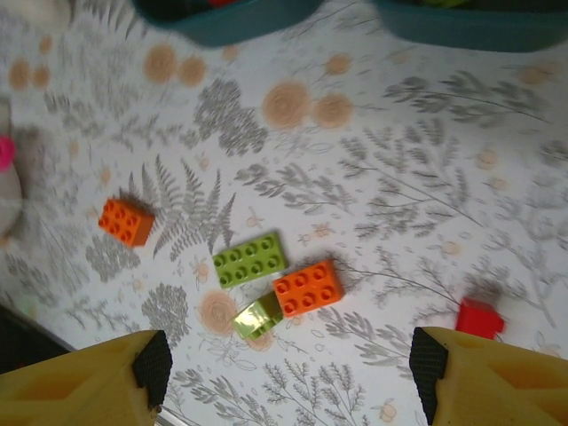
**Question:** Give me the width of the orange lego located at (314, 287), please. Give it in centimeters.
**Answer:** It measures about 3.1 centimeters.

**Question:** Sanity check: how long is the orange lego located at (314, 287) really? Give it in centimeters.
**Answer:** Estimated 4.9 centimeters.

**Question:** Looking at the picture, what's the actual width of the green lego located at (259, 257)? Give it in centimeters.
**Answer:** About 3.0 centimeters.

**Question:** Need depth of the green lego located at (259, 257) from the camera. Give it in centimeters.
**Answer:** 29.3 centimeters or so.

